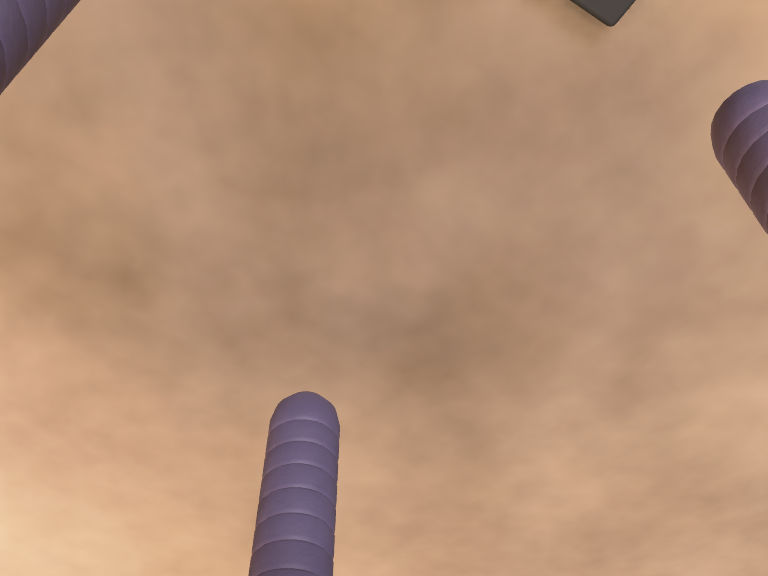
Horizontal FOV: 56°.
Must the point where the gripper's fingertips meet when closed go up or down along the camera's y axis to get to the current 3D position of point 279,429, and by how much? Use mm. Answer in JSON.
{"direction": "down", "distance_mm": 53}

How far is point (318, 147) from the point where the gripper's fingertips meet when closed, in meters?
0.048

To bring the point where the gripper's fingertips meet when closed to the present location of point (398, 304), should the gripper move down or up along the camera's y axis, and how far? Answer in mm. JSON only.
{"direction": "down", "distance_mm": 25}

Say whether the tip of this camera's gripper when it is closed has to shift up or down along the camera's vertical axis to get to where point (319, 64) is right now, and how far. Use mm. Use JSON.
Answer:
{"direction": "up", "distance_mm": 31}

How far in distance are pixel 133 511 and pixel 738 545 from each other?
0.255 meters

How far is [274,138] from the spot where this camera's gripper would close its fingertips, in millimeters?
52

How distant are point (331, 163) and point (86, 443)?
5.92 inches

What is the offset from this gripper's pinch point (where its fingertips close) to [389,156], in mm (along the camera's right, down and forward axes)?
(2, -13, 45)

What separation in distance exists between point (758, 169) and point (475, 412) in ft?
0.514

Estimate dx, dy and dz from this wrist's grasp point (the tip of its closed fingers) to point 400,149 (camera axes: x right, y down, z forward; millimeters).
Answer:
(4, -15, 43)

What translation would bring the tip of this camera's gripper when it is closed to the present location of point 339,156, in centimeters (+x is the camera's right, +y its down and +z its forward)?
(-1.1, -1.3, 4.5)

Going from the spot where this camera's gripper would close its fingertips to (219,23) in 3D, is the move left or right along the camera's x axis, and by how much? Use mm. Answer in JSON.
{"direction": "left", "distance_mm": 36}

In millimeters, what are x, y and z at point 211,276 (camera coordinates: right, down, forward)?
(-50, -3, 211)

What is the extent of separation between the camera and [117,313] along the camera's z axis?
0.220 meters

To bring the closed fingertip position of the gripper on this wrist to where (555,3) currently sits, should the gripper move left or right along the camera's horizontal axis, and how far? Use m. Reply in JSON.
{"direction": "right", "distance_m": 0.038}

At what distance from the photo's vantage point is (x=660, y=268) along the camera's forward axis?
20.9cm

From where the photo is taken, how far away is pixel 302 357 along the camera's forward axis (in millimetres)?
233

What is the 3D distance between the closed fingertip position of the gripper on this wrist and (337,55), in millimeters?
44

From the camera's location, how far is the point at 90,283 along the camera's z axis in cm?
21.2

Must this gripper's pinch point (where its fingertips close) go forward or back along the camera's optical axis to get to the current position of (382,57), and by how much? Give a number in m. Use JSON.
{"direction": "forward", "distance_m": 0.027}
